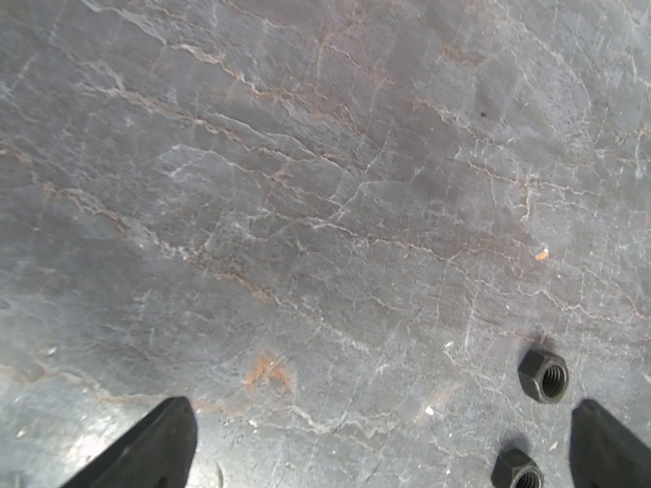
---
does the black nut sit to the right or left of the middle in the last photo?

right

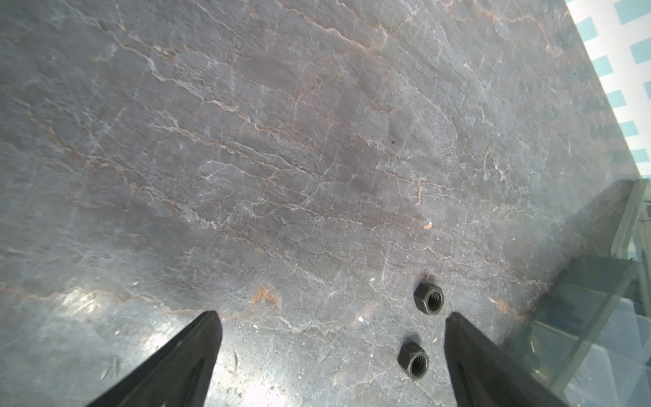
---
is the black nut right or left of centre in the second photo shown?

right

